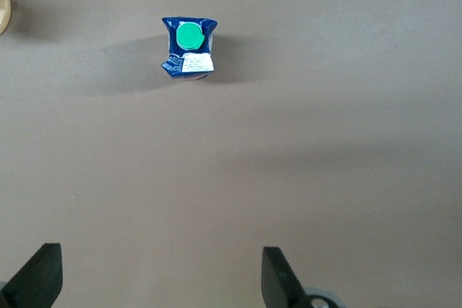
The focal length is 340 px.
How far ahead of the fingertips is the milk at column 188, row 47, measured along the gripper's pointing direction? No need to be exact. 0.26 metres along the approach axis.
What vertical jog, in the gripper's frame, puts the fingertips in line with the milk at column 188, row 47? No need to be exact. Move the gripper 0.15 metres up.
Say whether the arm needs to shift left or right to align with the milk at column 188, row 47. Easy: right.
